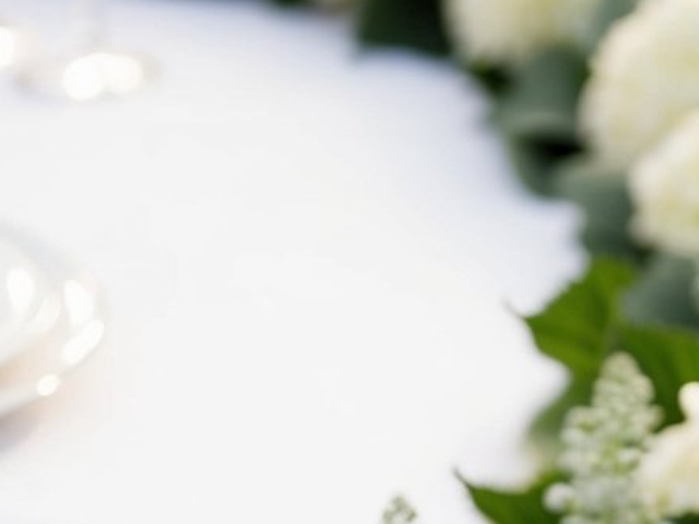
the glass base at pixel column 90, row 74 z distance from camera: 5.8 feet
